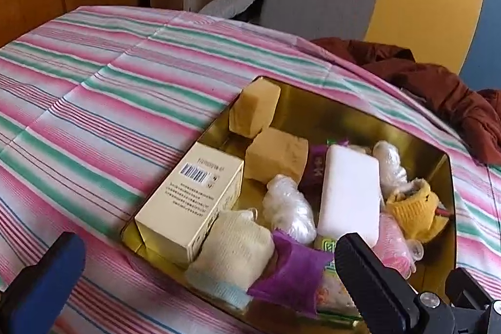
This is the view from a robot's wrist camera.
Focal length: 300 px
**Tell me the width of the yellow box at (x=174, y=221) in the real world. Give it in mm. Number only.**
52

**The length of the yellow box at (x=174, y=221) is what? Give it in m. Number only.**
0.105

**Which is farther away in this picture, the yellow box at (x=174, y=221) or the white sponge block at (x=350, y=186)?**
white sponge block

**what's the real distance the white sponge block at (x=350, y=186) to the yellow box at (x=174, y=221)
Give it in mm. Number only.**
162

